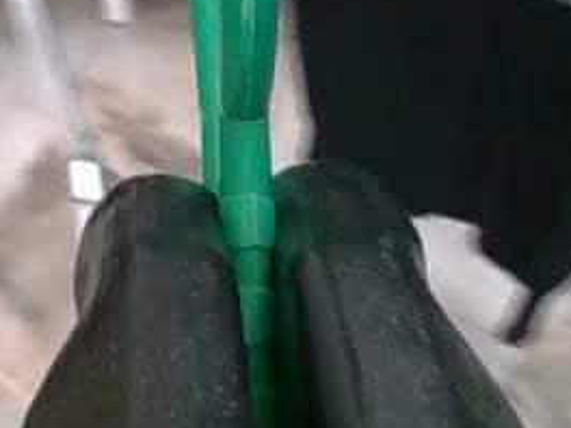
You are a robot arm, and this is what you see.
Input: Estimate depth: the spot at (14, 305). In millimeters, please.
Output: 996 mm
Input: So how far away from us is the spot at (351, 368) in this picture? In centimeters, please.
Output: 7 cm
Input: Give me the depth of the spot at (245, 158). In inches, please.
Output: 4 in
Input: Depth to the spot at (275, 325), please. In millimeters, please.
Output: 84 mm
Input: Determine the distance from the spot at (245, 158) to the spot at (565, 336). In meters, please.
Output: 0.96 m
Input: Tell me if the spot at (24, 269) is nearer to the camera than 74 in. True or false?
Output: True
